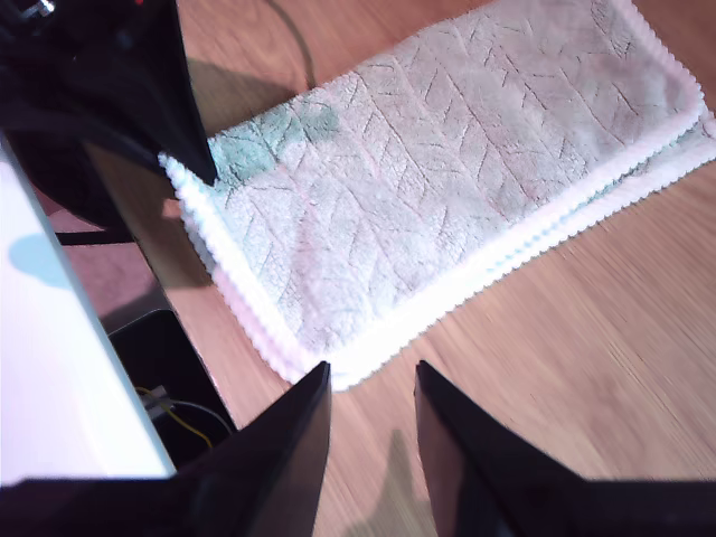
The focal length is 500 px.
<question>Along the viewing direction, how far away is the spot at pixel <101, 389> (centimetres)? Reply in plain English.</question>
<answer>The spot at pixel <101, 389> sits about 22.0 cm away.</answer>
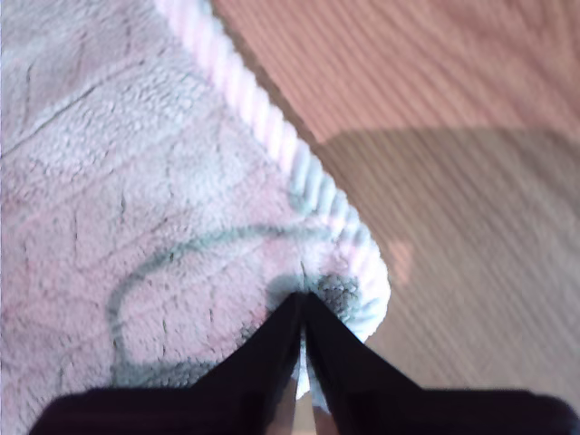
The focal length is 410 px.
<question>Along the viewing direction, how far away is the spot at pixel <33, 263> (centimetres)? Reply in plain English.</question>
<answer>The spot at pixel <33, 263> sits about 12.9 cm away.</answer>
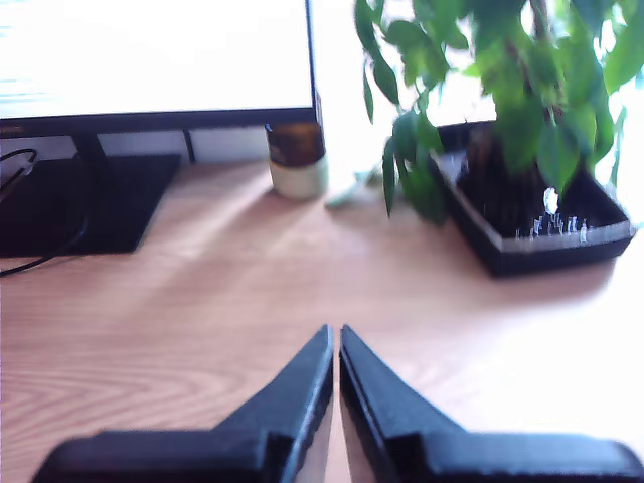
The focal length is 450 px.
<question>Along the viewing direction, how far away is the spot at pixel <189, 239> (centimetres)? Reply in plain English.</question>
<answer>The spot at pixel <189, 239> sits about 44.5 cm away.</answer>
